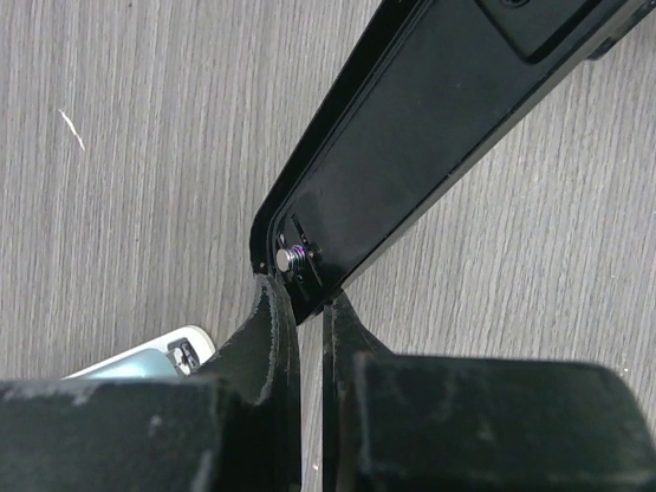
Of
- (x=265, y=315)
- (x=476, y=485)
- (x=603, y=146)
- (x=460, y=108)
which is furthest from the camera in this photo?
(x=603, y=146)

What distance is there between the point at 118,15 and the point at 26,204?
114 millimetres

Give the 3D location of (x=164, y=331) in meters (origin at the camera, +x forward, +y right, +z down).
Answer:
(0.247, -0.087, 0.046)

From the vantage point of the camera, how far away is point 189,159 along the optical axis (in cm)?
23.6

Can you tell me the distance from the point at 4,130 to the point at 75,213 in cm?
6.3

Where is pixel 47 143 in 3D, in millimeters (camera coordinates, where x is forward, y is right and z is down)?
(247, -153, -56)

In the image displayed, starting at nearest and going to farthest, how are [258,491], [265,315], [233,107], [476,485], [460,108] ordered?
[476,485]
[258,491]
[460,108]
[265,315]
[233,107]

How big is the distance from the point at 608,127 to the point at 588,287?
73 millimetres

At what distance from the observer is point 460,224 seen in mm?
219

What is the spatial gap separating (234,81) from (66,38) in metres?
0.097

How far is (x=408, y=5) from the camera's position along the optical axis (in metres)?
0.091

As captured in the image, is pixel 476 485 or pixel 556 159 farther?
pixel 556 159

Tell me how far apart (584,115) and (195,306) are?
0.683 feet

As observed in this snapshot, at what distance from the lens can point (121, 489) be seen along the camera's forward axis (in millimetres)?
30

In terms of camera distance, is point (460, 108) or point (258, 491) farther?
point (460, 108)

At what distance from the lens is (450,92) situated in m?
0.091

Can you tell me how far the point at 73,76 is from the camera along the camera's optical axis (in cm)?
24.1

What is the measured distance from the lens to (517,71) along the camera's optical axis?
80 mm

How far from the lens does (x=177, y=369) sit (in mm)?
224

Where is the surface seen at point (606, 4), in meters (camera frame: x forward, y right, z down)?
(0.068, 0.041, -0.036)

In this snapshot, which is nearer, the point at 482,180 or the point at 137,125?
the point at 482,180

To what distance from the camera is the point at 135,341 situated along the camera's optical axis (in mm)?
250
